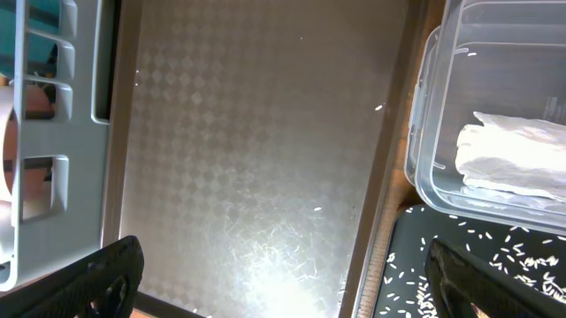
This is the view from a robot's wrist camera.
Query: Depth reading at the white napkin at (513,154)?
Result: 211 mm
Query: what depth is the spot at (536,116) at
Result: 223 mm
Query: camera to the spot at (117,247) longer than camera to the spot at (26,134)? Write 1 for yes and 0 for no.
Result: 0
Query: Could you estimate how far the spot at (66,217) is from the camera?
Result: 299 mm
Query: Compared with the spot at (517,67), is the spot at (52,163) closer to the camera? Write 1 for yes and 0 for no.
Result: 0
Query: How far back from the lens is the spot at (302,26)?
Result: 268 mm
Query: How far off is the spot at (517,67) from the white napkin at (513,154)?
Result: 71 mm
